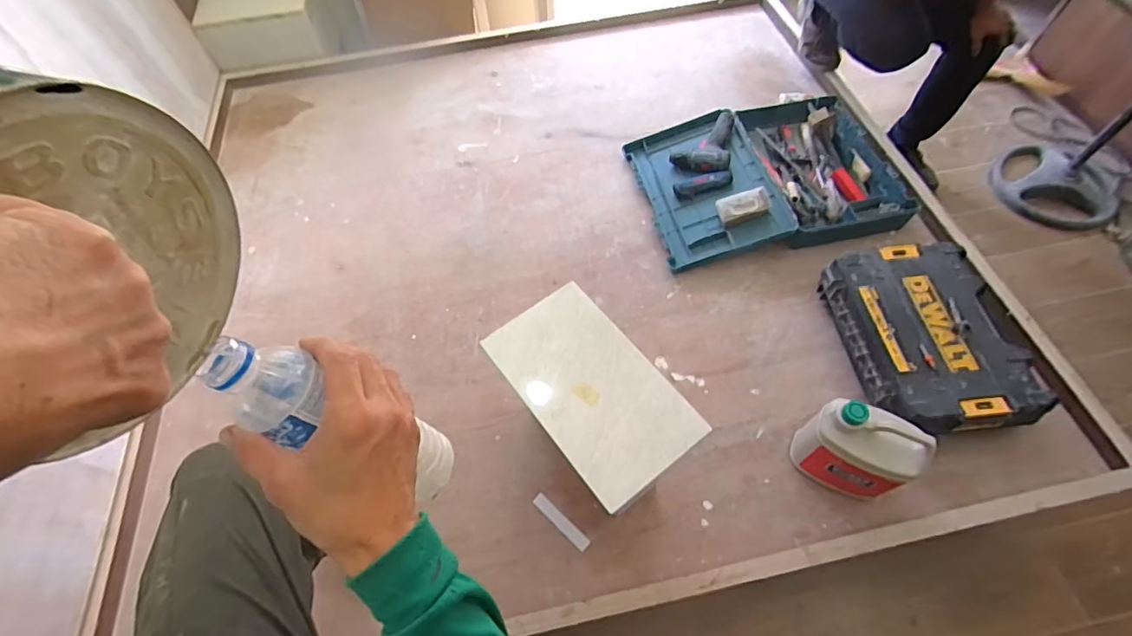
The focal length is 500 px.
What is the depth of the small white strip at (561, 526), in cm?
101.0
